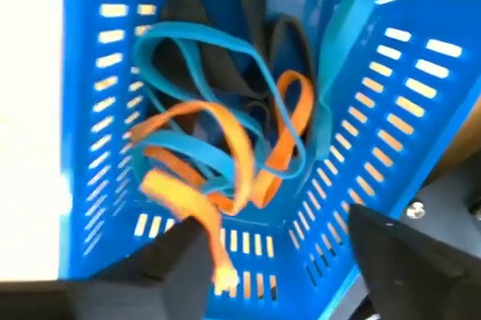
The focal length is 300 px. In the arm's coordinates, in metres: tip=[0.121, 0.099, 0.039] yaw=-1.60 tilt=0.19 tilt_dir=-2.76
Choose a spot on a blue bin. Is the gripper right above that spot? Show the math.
Blue bin: at (431, 49)
Going straight down, the gripper lands at: (279, 181)
Offset right in the image ≈ 0.050 m
Offset up in the image ≈ 0.053 m
Image right, in the arm's axes = (cos(yaw), sin(yaw)) = (cos(-1.60), sin(-1.60)) = (-0.029, -1.000)
Image up, in the arm's axes = (-sin(yaw), cos(yaw)) = (1.000, -0.029)
Move = offset right * image right + offset up * image up = 0.050 * (-0.029, -1.000) + 0.053 * (1.000, -0.029) = (0.052, -0.052) m
New position = tip + move = (0.121, 0.099) + (0.052, -0.052) = (0.173, 0.047) m
Length of the move = sqrt(0.052^2 + (-0.052)^2) = 0.074 m
Lined up (within 0.02 m)? 0.074 >= 0.02, so no
